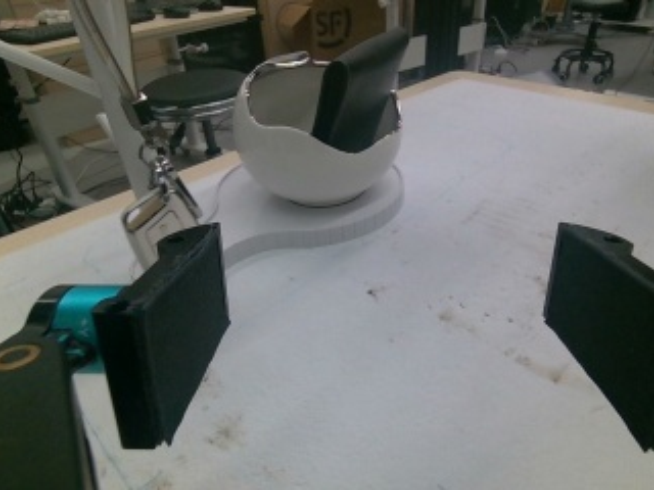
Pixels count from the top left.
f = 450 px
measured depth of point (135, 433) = 74 millimetres.
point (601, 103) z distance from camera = 581 millimetres.
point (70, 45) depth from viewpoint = 1186 millimetres.
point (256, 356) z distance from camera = 258 millimetres.
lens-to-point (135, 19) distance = 1461 millimetres.
